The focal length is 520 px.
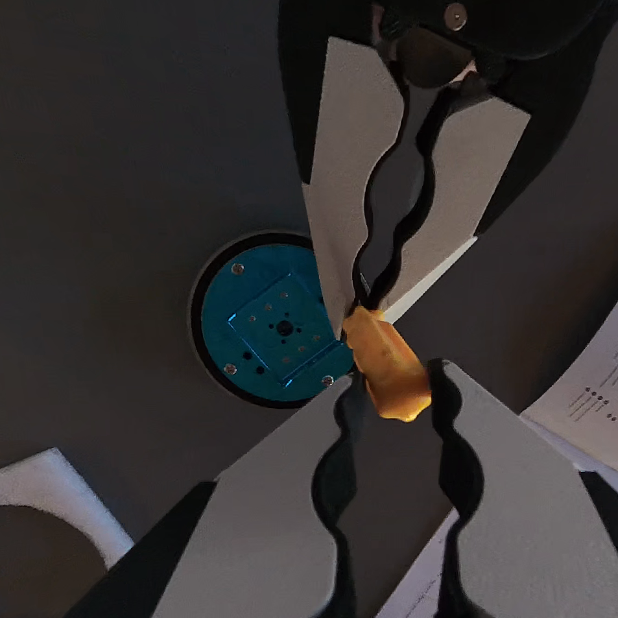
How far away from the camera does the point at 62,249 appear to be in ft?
0.946

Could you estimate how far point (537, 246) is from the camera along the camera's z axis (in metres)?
0.295

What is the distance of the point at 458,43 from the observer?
0.168 meters

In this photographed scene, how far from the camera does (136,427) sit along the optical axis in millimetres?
305

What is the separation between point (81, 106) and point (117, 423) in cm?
15.3

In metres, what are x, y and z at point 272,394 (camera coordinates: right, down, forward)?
(-0.018, 0.049, 0.286)

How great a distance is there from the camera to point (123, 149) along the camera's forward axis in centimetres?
28.1

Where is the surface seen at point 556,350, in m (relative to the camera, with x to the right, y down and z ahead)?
(0.154, 0.027, 0.307)

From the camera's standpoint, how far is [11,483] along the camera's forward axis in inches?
11.62

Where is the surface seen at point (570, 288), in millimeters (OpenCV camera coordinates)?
(157, -11, 300)

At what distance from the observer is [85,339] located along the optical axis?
0.296 meters

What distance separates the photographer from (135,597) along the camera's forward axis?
2.82 inches

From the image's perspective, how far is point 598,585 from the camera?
0.062m
